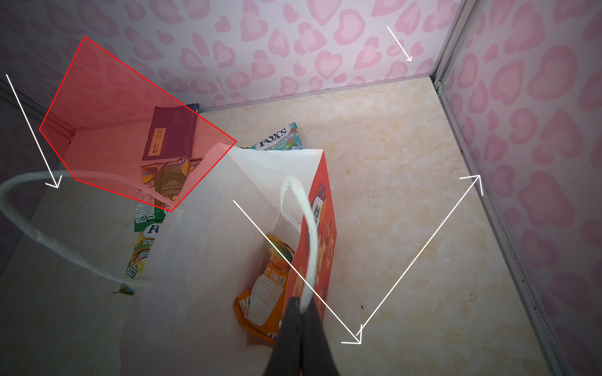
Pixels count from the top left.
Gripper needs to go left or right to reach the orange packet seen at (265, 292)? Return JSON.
{"value": "left"}
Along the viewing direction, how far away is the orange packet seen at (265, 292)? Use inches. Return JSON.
{"value_in": 13.0}
